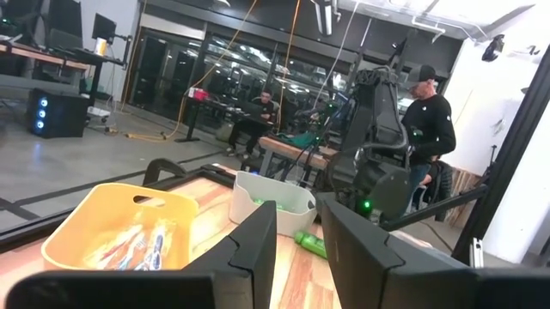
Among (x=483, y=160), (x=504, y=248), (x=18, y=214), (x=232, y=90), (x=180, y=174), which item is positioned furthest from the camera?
(x=232, y=90)

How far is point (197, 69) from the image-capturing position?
4.597 meters

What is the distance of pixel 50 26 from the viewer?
3.360 meters

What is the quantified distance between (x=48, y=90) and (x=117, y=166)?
1.274 m

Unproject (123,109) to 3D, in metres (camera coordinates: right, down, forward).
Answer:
(-2.760, -0.861, 4.969)

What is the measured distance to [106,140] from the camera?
147.20 inches

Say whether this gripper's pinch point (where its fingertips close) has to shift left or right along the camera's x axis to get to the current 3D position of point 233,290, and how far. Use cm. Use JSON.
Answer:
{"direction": "left", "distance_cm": 1.6}

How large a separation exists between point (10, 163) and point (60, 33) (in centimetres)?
195.4

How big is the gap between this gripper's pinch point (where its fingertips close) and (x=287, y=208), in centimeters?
64.6

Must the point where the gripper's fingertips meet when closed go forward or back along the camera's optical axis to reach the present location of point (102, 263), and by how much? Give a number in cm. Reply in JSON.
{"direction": "forward", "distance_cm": 22.8}

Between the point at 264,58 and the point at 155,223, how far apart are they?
164.93 inches

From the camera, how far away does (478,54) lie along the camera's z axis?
3.447 m

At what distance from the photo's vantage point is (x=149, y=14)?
463.5 centimetres

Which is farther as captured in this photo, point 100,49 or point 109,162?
point 100,49

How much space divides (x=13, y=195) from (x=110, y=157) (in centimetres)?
126.3

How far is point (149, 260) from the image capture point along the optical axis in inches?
14.36

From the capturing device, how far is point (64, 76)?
11.471ft

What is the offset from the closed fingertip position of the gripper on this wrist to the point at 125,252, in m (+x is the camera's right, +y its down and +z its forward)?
(-0.211, 0.108, 0.258)

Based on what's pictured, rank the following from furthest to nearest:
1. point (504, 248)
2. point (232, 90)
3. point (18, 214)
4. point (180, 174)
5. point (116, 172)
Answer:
point (232, 90)
point (504, 248)
point (116, 172)
point (18, 214)
point (180, 174)

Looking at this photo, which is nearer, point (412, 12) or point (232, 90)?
point (412, 12)

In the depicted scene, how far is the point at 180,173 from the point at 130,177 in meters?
2.474

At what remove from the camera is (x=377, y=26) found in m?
3.774

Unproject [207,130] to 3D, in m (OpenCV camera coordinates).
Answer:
(-1.210, -0.475, 4.861)

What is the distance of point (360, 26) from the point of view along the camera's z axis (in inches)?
151.24

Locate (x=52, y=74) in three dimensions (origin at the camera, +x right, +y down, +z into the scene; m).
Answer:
(-2.815, -1.044, 3.455)

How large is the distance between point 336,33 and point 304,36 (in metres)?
0.462

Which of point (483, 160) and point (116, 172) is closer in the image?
point (116, 172)
